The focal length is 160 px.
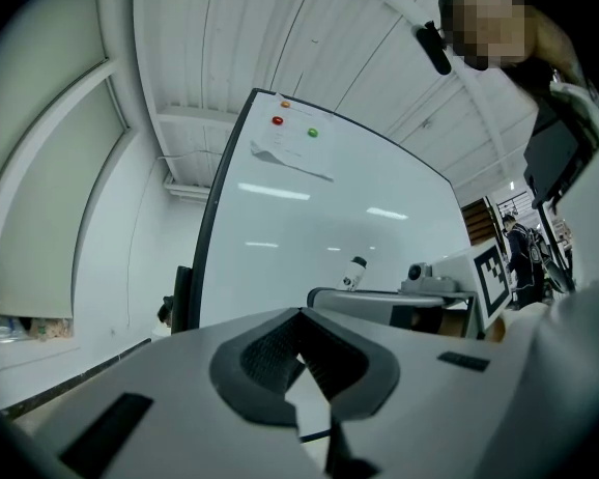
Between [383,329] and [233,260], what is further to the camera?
[233,260]

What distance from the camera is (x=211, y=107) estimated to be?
1.231m

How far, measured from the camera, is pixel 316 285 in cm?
25.9

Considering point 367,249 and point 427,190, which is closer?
point 367,249

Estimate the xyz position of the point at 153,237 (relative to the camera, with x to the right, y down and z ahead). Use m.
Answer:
(-2.401, -0.012, 2.038)

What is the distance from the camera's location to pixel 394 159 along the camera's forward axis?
1.562 feet

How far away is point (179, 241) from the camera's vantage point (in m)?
2.332

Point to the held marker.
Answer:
(353, 272)

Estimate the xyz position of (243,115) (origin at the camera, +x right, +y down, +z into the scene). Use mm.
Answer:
(-139, -303, 310)

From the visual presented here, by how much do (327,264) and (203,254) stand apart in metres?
0.204

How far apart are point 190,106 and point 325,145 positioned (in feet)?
6.336

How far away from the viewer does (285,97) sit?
1.251 feet

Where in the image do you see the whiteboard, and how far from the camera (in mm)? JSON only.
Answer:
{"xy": [310, 231], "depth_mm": 282}

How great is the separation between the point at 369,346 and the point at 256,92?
58.9 centimetres

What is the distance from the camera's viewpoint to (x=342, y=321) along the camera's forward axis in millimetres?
84

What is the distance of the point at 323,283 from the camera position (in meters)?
0.264

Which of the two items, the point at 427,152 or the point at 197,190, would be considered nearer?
the point at 427,152

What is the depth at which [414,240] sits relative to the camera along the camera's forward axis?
15.26 inches

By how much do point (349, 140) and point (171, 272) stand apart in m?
3.007
